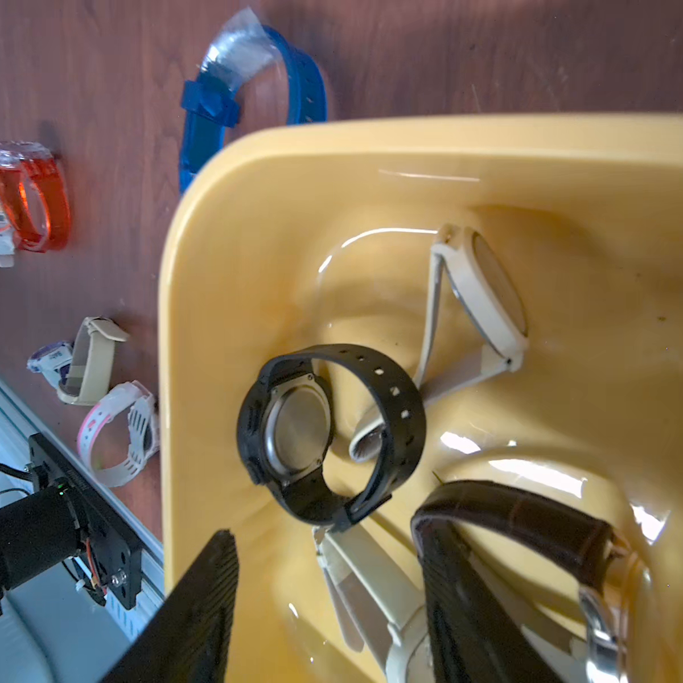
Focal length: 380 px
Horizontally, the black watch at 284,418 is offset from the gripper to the left.
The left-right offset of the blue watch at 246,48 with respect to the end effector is 0.035 m to the left.
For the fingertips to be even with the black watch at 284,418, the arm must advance 0.054 m.
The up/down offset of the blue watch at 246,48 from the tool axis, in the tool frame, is 0.114 m up.
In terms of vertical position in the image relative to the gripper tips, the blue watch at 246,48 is further up.
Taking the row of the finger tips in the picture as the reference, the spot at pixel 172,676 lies below it.
